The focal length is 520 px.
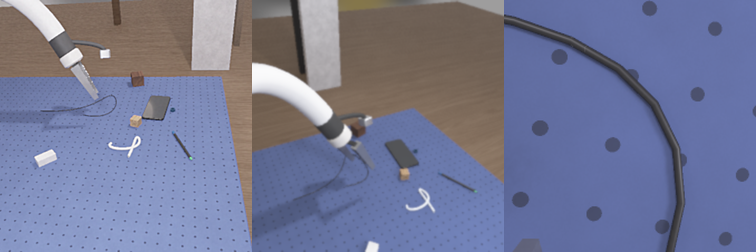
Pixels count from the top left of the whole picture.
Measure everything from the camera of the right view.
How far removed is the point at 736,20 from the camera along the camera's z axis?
186mm

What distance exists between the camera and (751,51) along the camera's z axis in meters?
0.188

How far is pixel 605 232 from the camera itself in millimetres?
189

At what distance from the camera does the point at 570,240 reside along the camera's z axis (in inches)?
7.40

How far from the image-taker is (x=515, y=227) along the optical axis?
18.6 cm

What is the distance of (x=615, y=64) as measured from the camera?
0.180 m

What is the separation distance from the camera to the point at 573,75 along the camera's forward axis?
0.598 ft

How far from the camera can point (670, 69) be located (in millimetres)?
185

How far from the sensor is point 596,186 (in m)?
0.187
